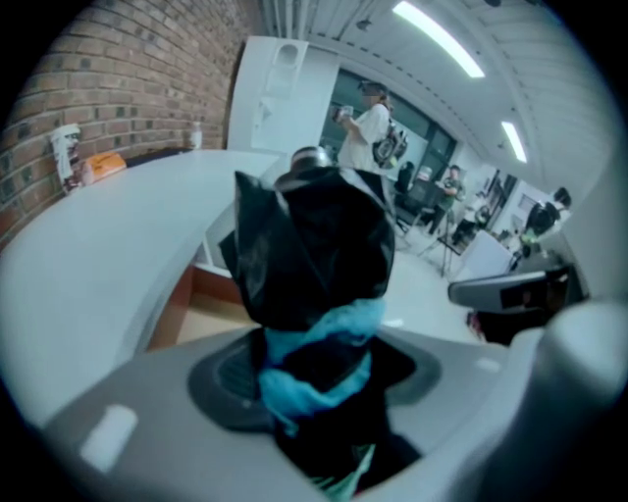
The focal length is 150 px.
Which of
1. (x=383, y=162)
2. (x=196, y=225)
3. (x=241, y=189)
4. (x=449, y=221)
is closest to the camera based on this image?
(x=241, y=189)

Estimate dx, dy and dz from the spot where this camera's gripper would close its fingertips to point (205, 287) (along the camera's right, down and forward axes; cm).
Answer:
(-24.4, 2.3, 16.0)

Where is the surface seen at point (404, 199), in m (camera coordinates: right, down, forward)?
(1.282, -0.761, 1.884)

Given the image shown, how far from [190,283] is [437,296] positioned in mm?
1848

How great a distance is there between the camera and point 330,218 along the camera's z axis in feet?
0.280

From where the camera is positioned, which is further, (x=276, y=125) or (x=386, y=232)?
(x=276, y=125)

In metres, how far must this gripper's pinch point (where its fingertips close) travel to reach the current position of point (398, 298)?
1.285

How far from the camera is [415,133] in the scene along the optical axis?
236.4cm

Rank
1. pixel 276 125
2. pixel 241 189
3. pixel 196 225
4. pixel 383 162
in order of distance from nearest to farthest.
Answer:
pixel 241 189
pixel 196 225
pixel 383 162
pixel 276 125

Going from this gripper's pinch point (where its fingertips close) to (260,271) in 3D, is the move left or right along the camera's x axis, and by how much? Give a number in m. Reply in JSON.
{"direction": "left", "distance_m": 0.041}

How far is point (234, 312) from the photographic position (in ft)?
0.991

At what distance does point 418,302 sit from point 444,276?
0.899 metres

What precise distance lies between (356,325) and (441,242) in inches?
84.61

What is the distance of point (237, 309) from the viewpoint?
1.027ft

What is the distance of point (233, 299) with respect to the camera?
0.306 m

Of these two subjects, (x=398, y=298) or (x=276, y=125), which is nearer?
(x=398, y=298)

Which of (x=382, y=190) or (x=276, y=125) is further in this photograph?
(x=276, y=125)

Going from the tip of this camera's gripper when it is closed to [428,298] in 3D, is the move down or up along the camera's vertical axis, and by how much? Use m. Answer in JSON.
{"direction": "down", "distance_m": 0.400}

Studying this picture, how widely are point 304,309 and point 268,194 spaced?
0.070 m

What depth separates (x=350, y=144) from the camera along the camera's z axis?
105.6cm

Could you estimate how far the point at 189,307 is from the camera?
0.809 feet

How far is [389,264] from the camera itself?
0.089 meters

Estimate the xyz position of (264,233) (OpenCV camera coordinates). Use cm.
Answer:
(-3.0, -1.1, 8.3)

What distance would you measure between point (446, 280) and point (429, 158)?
3.072 meters

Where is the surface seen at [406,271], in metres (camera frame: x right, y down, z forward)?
(1.001, 0.211, 1.476)

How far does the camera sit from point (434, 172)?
2.901 m

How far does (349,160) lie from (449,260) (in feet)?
6.781
